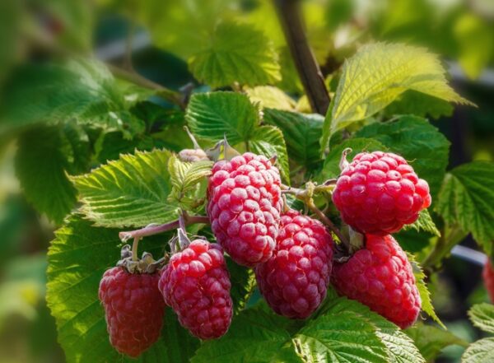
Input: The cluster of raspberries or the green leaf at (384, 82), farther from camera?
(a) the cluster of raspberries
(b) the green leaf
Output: (b) the green leaf
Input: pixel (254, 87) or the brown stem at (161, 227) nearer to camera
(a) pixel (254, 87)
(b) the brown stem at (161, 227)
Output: (b) the brown stem at (161, 227)
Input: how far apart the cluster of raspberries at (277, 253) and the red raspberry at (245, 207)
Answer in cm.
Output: 1.4 cm.
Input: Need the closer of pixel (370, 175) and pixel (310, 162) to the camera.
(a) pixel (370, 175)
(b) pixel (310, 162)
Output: (a) pixel (370, 175)
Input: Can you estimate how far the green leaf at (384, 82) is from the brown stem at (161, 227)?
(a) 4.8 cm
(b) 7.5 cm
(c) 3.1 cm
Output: (b) 7.5 cm
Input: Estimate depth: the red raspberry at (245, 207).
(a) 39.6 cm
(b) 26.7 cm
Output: (b) 26.7 cm
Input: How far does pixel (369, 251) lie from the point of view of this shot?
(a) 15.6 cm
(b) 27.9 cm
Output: (b) 27.9 cm
